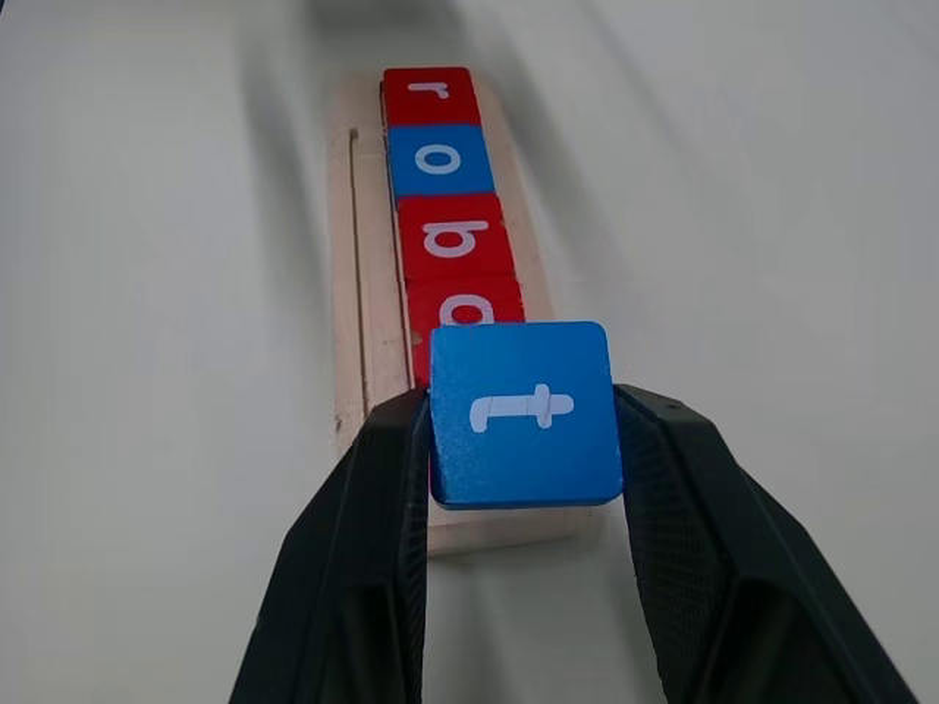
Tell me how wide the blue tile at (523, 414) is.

My estimate is 29 millimetres.

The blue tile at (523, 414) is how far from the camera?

Maybe 93 millimetres.

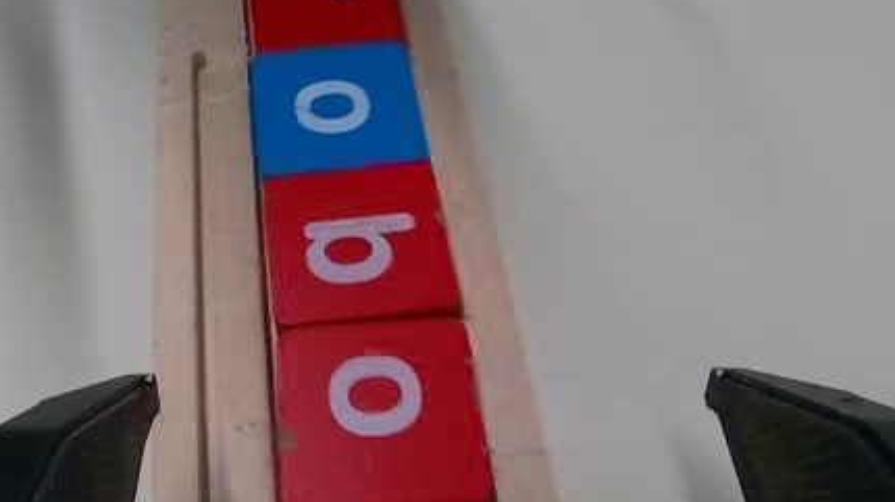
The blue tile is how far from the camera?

Maybe 156 millimetres.

